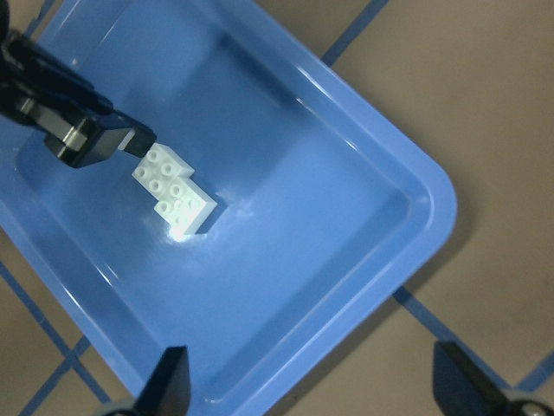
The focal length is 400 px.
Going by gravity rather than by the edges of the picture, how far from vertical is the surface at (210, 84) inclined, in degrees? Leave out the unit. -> 90
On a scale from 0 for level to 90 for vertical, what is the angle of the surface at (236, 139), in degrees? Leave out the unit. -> 0
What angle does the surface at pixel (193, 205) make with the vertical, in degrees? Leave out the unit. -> 82
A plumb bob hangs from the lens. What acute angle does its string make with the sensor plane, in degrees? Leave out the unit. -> 73
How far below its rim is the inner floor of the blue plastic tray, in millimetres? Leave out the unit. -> 31
